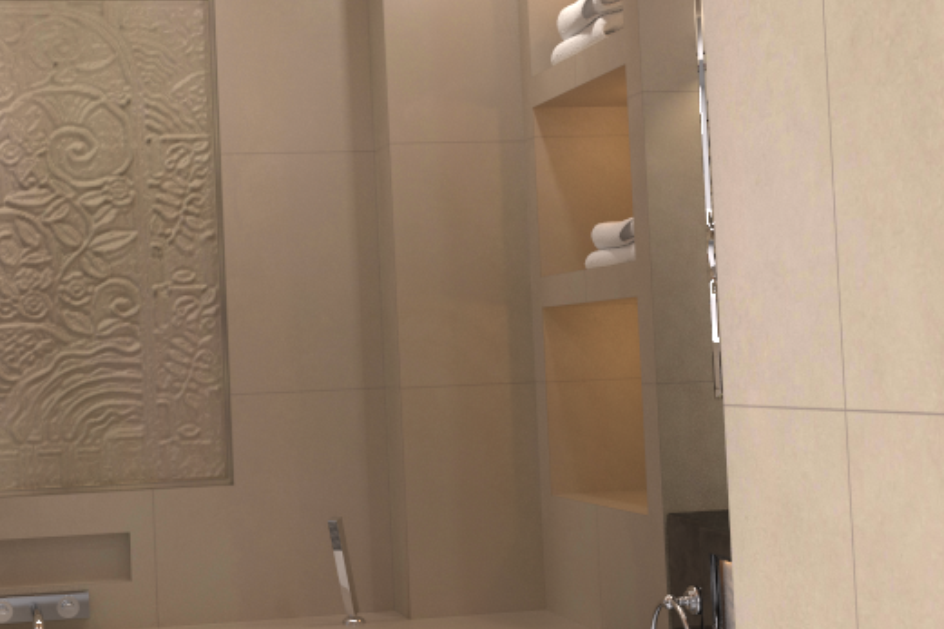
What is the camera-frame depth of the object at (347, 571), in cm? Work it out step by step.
Edge pixels: (332, 518), (354, 624)
True size across the view ≈ 27.8 cm
Size in the image = √((354 − 332)² + (624 − 518)²) = 108 px
Focal length ≈ 1610 px
Depth = focal length × true size ÷ size in the image = 1610 × 27.8 ÷ 108 = 414.4 cm
